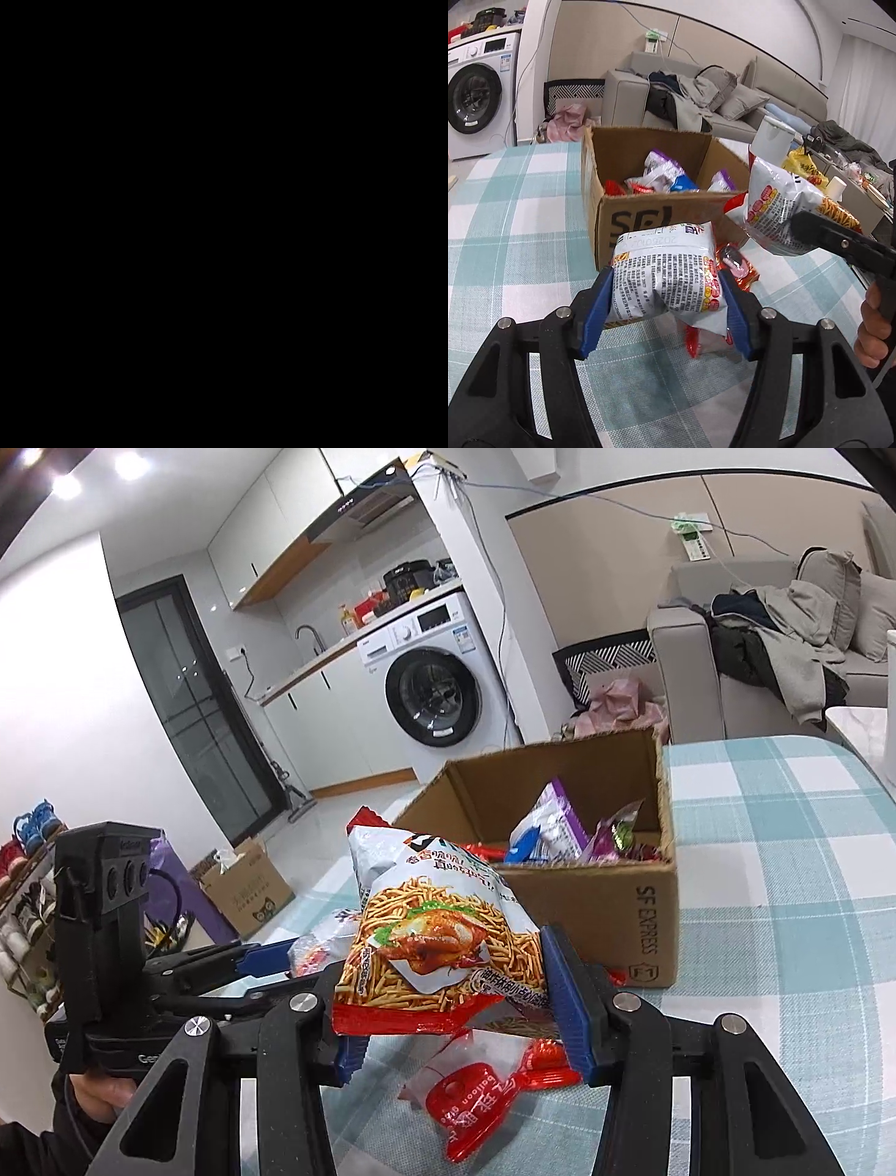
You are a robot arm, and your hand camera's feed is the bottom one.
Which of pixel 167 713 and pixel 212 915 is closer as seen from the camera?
pixel 212 915

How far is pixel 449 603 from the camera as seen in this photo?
151.6 cm

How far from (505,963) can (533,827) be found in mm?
193

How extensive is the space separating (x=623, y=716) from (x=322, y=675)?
70.15 inches

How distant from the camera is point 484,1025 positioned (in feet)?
0.32

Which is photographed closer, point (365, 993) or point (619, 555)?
point (365, 993)

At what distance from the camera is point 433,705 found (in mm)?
1938

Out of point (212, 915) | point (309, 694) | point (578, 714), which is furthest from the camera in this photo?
point (309, 694)

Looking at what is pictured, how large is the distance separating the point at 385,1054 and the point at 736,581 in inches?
83.18

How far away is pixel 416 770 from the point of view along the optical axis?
2226 millimetres

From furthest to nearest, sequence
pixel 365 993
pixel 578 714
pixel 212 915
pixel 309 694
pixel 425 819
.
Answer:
pixel 309 694 → pixel 578 714 → pixel 212 915 → pixel 425 819 → pixel 365 993

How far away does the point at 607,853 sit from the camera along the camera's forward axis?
0.691 feet

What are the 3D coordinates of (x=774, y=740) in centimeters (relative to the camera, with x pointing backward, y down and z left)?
(-35.3, -10.7, -43.2)

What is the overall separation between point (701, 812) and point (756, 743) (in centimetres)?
19.2

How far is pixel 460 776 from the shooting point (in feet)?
1.24

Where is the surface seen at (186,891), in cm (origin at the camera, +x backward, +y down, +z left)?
(-129.3, 31.4, 112.3)

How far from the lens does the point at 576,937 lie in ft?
0.64

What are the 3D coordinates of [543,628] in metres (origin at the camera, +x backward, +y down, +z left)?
(-1.808, -0.994, -0.505)

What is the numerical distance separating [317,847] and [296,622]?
1.89m

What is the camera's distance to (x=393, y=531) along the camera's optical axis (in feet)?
6.14

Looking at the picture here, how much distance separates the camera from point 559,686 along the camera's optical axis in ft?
6.12

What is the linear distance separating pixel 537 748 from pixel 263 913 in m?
1.60

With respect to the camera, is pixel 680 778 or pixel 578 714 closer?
pixel 680 778
